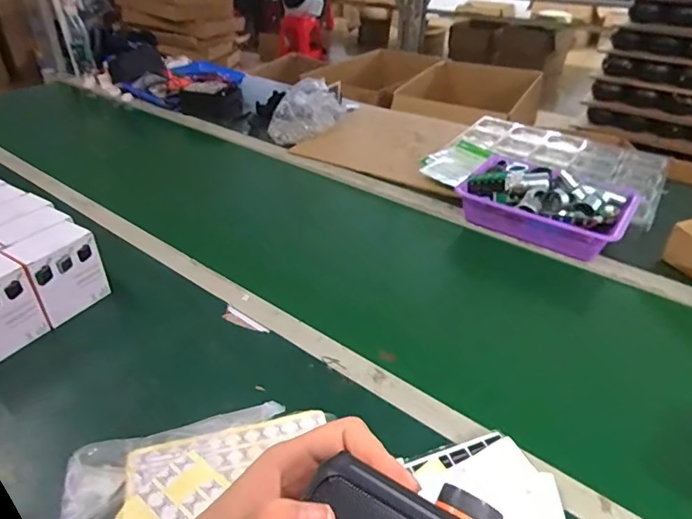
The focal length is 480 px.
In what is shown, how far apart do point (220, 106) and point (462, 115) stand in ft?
2.794

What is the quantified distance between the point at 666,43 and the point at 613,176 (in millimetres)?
1253

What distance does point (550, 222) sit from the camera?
82.4cm

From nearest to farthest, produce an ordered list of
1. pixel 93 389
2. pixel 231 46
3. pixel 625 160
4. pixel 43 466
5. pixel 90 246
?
pixel 43 466 → pixel 93 389 → pixel 90 246 → pixel 625 160 → pixel 231 46

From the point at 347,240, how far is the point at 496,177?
1.277 ft

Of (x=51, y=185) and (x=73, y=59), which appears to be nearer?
(x=51, y=185)

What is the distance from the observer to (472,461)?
0.521 meters

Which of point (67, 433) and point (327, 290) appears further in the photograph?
point (327, 290)

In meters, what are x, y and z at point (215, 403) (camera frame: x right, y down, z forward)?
(-0.164, 0.179, 0.600)

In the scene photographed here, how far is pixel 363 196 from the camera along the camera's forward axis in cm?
110.1

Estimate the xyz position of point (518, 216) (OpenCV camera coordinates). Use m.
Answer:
(0.296, -0.074, 0.851)

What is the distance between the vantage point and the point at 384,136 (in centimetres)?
120.6

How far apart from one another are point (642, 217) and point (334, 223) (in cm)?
62.3

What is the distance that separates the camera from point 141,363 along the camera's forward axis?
0.634m

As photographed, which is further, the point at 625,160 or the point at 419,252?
the point at 625,160

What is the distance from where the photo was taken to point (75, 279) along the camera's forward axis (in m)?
0.685

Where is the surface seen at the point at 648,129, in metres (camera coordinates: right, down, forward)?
(1.265, -0.547, 2.100)

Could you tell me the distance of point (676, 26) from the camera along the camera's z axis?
6.313ft

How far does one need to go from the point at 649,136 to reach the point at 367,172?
1.611m

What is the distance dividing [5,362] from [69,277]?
13.6cm

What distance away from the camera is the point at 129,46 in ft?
6.307

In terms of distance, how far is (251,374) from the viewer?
62.9 centimetres

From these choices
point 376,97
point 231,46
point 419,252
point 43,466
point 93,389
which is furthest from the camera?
point 231,46
